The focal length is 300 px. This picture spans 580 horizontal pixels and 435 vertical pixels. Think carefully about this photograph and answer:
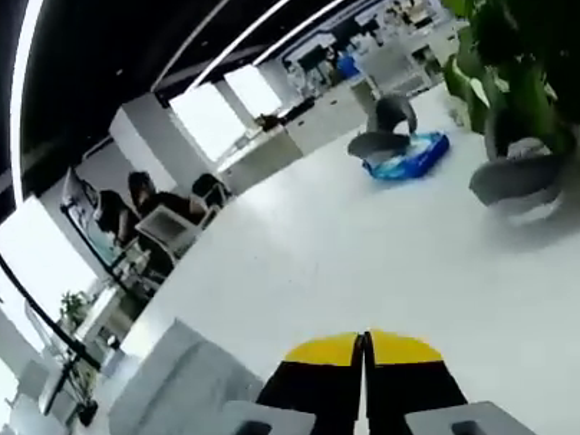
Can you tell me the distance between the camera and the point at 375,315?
300 mm

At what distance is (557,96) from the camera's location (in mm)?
163

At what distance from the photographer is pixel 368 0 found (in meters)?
4.98

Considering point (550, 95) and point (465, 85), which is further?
point (465, 85)

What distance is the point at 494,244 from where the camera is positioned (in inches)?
9.90

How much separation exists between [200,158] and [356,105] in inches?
120.73

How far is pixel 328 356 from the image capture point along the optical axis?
0.293 feet

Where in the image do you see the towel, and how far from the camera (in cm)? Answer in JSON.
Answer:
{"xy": [165, 385], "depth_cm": 46.6}

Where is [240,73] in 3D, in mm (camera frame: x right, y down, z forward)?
(-1166, -2991, 5914)

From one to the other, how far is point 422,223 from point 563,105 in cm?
23.1

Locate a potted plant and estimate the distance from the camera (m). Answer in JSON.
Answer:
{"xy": [547, 19], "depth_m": 0.137}

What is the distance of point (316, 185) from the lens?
76.4cm

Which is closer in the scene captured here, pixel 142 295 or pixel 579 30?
pixel 579 30

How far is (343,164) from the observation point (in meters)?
0.76

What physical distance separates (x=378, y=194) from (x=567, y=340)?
15.71 inches

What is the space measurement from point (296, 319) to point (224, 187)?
3.27m

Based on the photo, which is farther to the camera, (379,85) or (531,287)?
(379,85)

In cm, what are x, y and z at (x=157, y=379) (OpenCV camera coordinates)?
(-28.0, 31.9, 50.1)

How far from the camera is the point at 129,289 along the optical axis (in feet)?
6.59
